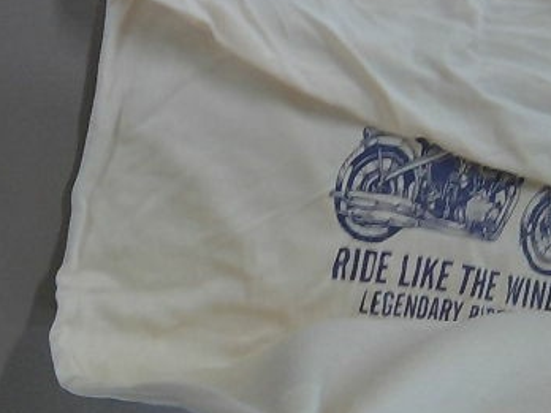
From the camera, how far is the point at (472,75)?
39.2 centimetres
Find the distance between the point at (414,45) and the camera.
37.3 centimetres
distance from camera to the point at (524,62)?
40.7 centimetres
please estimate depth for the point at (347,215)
37.3 centimetres
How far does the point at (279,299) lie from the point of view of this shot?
36.4 centimetres
